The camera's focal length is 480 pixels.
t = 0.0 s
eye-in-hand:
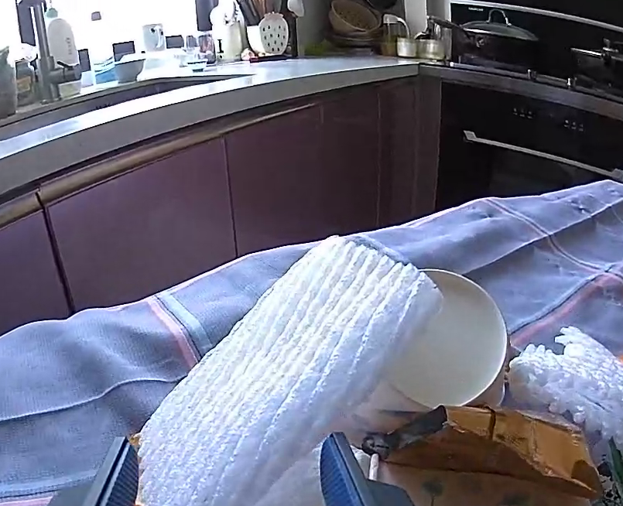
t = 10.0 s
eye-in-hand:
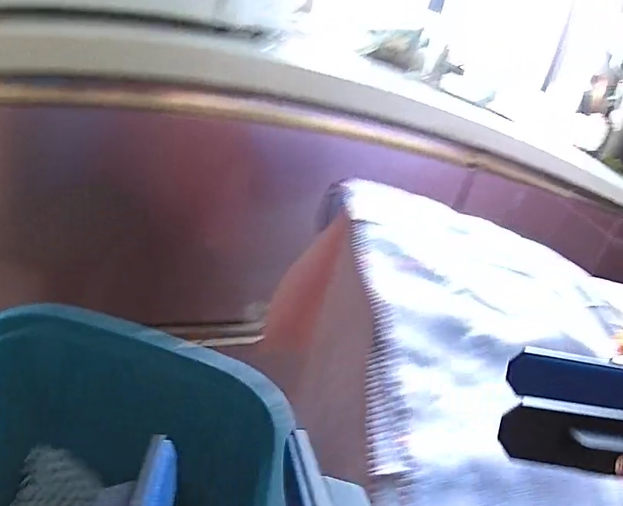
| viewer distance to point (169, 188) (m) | 0.500 |
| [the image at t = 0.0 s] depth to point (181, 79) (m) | 1.147 |
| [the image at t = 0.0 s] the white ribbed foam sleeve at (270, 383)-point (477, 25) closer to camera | white ribbed foam sleeve at (270, 383) |
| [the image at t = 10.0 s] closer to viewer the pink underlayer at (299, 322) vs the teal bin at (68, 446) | teal bin |
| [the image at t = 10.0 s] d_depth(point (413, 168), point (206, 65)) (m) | 0.202 |
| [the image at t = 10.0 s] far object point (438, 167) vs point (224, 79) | point (438, 167) |
